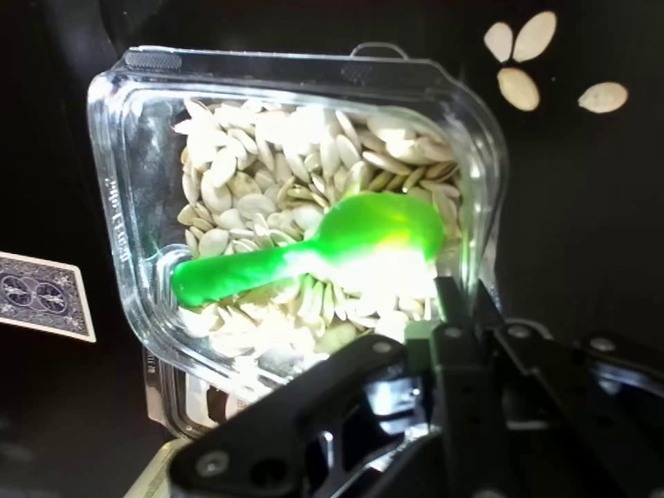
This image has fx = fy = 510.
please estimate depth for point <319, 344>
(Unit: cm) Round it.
21
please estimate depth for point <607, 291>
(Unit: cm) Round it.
26
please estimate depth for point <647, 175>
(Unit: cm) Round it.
23
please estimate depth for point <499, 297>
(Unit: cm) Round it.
28
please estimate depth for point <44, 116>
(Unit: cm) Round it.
31
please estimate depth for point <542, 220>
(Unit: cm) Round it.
25
